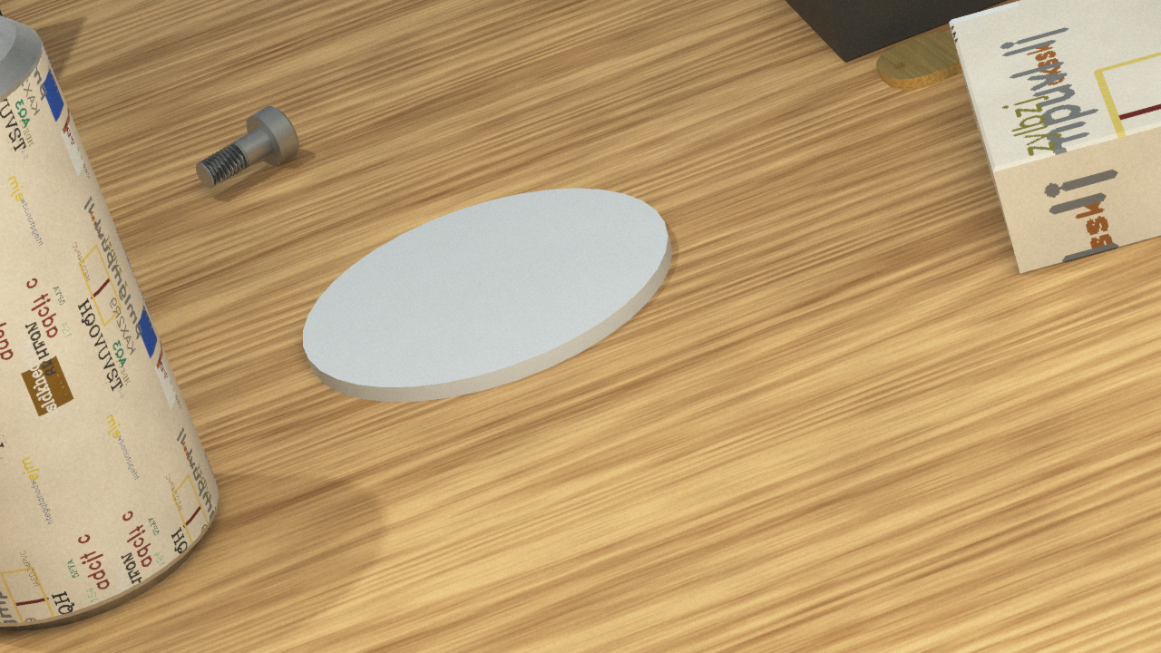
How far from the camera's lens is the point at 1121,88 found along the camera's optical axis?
79.9cm

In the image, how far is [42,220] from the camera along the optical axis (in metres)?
0.75

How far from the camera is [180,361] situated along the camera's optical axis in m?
0.88

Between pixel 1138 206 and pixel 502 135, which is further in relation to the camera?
pixel 502 135

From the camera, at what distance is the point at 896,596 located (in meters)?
0.70

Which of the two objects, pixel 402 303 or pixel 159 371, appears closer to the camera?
pixel 159 371

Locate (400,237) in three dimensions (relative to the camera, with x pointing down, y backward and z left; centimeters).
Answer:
(-2.2, -89.8, 4.5)

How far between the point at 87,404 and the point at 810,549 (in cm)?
15.8

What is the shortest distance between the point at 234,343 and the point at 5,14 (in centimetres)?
29.3

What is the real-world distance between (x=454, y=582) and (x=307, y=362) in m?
0.12

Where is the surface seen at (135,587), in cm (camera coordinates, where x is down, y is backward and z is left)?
(5.6, -78.0, 9.6)

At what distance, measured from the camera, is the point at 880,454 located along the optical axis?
74.6 cm

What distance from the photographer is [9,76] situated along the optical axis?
74.1 cm

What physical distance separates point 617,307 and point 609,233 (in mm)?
39

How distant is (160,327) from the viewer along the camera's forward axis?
902mm

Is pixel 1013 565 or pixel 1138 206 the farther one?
pixel 1138 206

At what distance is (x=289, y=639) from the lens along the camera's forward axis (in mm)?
750
